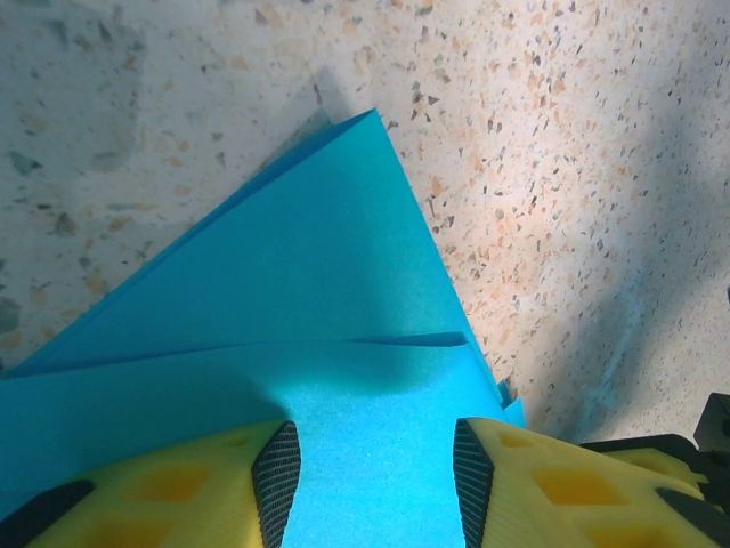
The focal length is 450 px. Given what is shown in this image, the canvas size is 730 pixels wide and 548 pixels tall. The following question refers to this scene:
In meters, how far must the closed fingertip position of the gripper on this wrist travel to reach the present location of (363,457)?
0.017

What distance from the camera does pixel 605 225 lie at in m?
0.144

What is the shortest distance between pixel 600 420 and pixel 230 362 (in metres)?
0.182

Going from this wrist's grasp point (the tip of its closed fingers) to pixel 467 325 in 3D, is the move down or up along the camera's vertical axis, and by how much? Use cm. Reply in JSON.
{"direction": "up", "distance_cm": 2.1}

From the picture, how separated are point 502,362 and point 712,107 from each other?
0.129 m

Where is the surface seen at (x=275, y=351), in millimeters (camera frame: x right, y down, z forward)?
(-17, 14, 83)

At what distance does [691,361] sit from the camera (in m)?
0.254

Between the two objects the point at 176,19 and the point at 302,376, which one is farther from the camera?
the point at 302,376

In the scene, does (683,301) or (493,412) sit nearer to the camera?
(493,412)

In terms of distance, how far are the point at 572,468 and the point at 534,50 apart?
8.7 cm

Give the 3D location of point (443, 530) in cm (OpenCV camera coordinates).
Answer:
(2.5, 8.1, 13.9)

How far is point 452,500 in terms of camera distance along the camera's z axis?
0.447 feet

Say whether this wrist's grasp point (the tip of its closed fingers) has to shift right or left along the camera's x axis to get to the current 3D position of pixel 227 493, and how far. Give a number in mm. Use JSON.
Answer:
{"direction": "left", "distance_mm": 20}

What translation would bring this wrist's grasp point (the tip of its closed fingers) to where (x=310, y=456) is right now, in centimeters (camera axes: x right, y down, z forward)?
(-1.3, 0.6, 0.3)

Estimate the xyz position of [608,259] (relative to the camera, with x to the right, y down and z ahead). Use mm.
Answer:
(84, -5, 153)

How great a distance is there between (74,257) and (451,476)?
0.116 m

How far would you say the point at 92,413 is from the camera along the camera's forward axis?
67 millimetres

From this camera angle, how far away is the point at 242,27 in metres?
0.064

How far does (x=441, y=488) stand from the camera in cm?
13.2

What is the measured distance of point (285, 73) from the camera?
69mm

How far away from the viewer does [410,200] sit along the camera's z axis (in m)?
0.091

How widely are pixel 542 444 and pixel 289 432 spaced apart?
4.7 cm

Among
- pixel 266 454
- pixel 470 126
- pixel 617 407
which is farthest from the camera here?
pixel 617 407

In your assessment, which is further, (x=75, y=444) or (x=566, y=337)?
(x=566, y=337)

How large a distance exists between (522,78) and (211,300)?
0.272 feet

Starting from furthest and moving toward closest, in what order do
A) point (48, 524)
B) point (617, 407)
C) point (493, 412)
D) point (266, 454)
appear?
point (617, 407)
point (493, 412)
point (266, 454)
point (48, 524)

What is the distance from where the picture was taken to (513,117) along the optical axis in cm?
10.3
